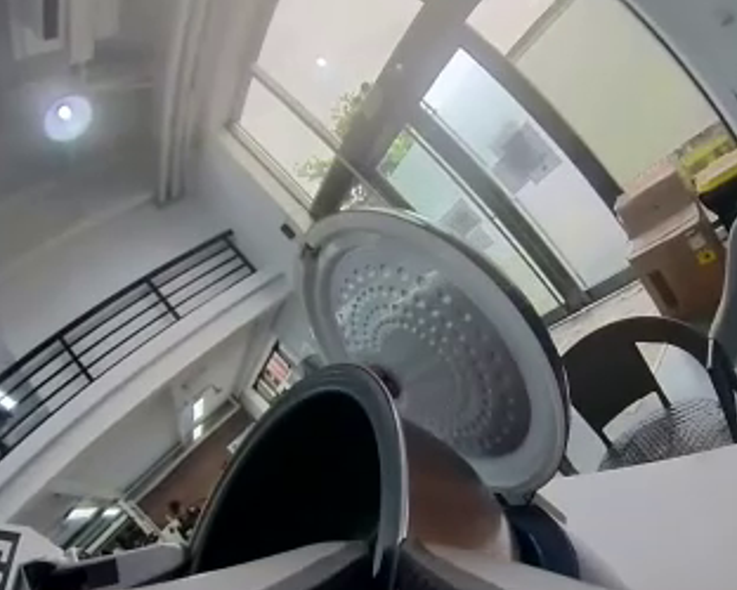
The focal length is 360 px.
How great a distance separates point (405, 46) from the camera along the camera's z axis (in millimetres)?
3192

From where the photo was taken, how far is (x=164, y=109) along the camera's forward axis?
4387mm

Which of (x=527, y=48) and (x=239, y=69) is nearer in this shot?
(x=527, y=48)

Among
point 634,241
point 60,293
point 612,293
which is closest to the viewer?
point 634,241

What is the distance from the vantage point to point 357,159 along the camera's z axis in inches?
163.07

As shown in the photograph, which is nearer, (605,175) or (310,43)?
(605,175)

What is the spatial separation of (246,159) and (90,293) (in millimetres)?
2886

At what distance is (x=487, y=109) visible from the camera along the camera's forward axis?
10.148ft

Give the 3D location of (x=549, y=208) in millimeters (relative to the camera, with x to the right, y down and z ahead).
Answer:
(1649, -845, 3149)

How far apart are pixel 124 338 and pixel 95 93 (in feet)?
10.98

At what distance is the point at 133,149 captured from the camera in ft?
17.34

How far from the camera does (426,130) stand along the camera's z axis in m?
3.54

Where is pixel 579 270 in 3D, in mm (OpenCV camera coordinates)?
(2021, -302, 3195)

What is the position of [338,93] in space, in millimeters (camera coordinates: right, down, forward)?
(-336, -2287, 3941)

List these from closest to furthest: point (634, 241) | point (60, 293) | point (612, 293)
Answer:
point (634, 241) < point (612, 293) < point (60, 293)

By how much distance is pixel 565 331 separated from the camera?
3.24 meters

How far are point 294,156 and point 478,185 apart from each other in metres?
2.60

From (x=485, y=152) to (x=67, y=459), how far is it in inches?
220.48

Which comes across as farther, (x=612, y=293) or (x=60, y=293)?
(x=60, y=293)

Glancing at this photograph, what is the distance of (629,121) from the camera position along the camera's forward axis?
2387mm

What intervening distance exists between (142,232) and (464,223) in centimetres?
477.7

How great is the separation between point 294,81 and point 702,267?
4.51 meters

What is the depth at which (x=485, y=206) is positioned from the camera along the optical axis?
3.52m
